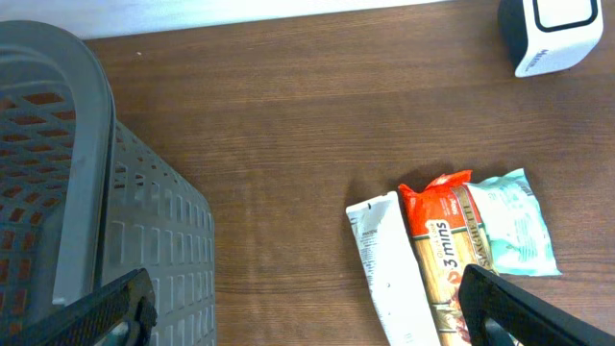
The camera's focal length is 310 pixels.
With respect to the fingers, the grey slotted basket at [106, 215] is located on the left.
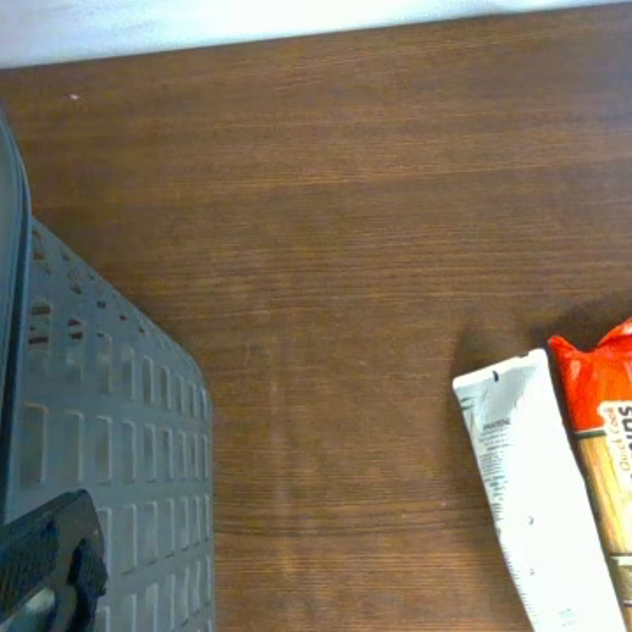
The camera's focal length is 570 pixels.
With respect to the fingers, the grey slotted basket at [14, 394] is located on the left.
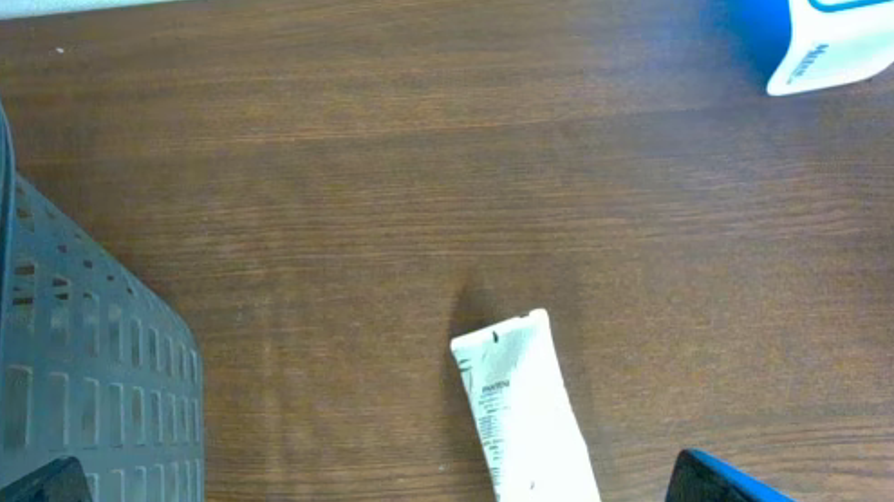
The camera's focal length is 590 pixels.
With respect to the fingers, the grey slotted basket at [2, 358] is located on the left.
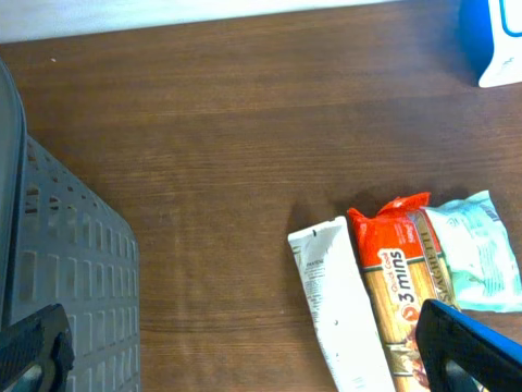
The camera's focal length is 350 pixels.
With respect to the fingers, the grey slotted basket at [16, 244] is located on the left.
